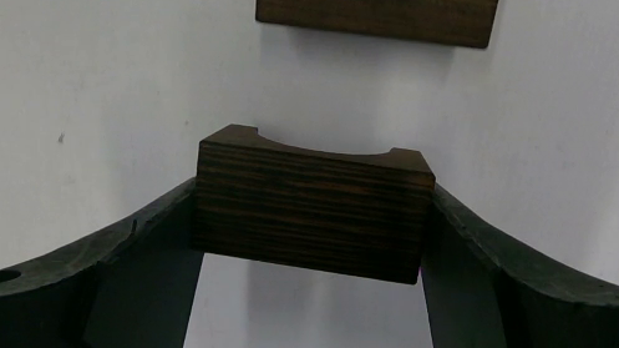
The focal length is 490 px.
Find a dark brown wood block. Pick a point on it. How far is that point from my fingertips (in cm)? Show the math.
Where the fingertips would meet: at (311, 189), depth ≈ 14.9 cm
Dark brown wood block: at (273, 202), depth ≈ 12.2 cm
Forward = object depth - fingertip depth = 12.2 - 14.9 = -2.7 cm
Right of the fingertips ≈ -0.8 cm
Down from the fingertips ≈ 0.0 cm
Straight-line distance = √(forward² + right² + down²) = √((-2.7)² + (-0.8)² + 0.0²) = 2.8 cm
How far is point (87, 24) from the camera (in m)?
0.15
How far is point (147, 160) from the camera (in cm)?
17.1
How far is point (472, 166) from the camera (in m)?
0.16
